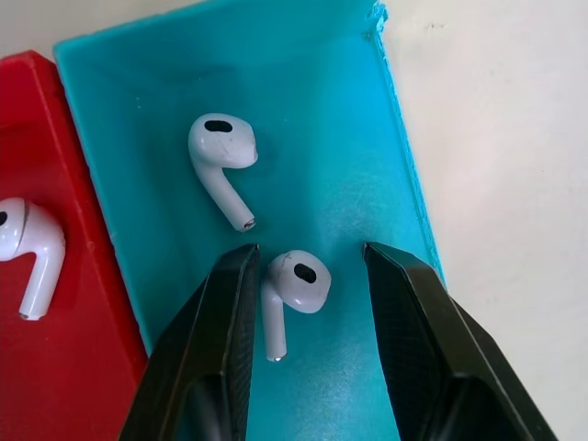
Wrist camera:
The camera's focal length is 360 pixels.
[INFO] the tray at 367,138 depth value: 0.104 metres
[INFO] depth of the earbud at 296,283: 0.096 metres
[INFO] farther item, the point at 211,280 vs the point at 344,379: The point at 344,379
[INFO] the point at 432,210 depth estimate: 0.109 metres
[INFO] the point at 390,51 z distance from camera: 0.105 metres
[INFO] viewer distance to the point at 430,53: 0.107 metres
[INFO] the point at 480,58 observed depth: 0.109 metres
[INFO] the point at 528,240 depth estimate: 0.115 metres
